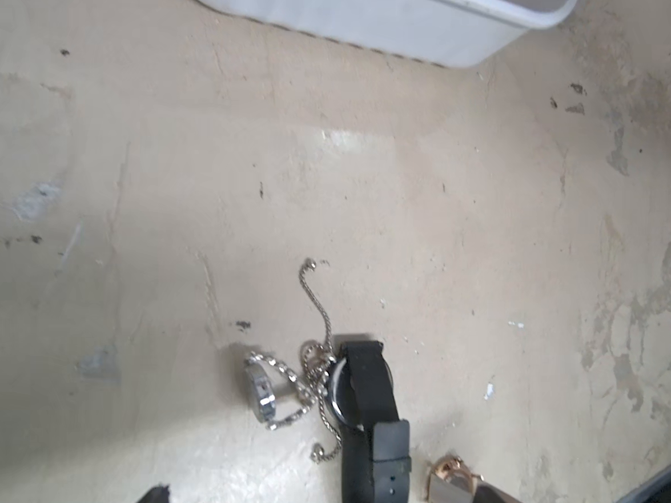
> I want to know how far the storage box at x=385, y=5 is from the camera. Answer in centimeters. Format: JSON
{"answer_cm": 18.1}
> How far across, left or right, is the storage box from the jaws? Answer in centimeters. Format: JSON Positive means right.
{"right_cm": 3.0}
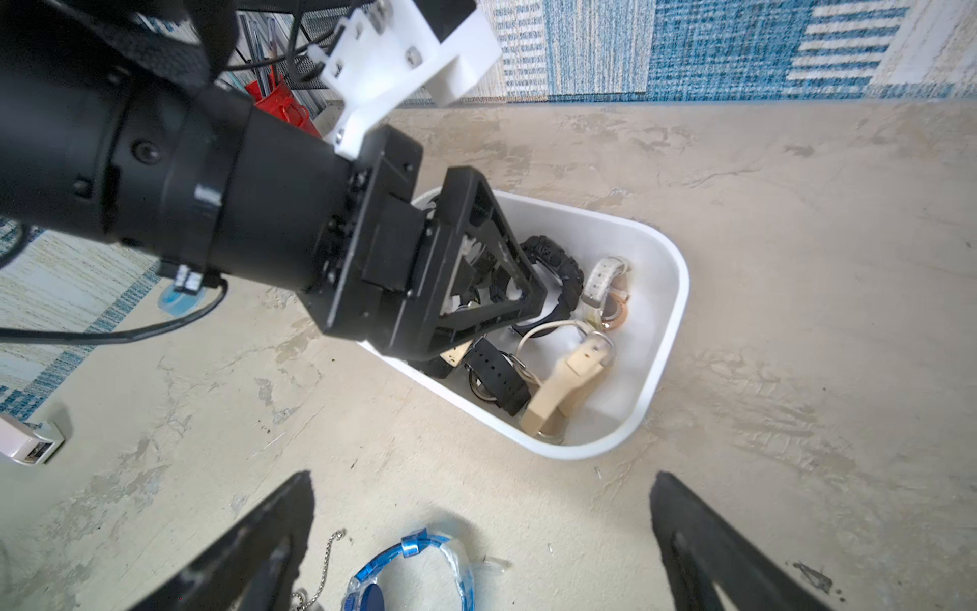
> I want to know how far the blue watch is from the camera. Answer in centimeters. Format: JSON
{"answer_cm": 23.0}
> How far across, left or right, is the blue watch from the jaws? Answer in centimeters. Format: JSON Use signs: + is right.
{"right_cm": -4.8}
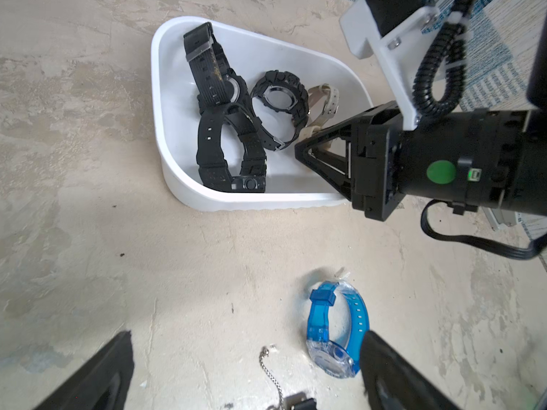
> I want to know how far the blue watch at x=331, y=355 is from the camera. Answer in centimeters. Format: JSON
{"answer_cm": 20.0}
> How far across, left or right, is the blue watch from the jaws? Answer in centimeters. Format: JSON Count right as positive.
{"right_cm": 6.9}
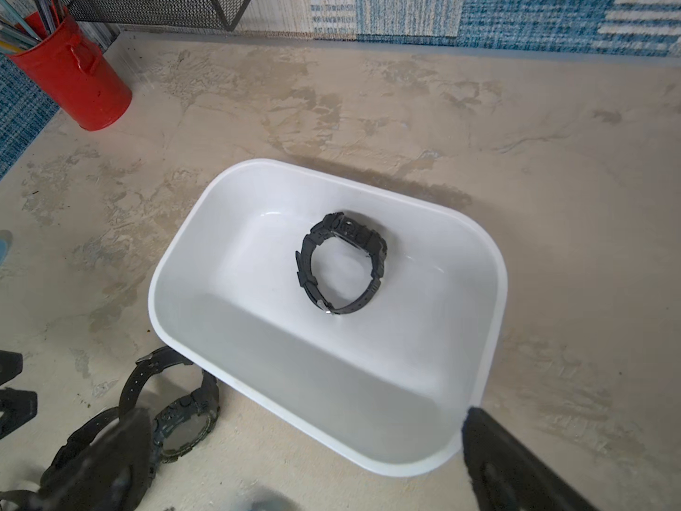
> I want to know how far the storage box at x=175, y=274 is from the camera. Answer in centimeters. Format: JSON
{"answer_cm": 27.8}
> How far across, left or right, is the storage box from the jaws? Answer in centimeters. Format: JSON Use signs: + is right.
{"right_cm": -11.8}
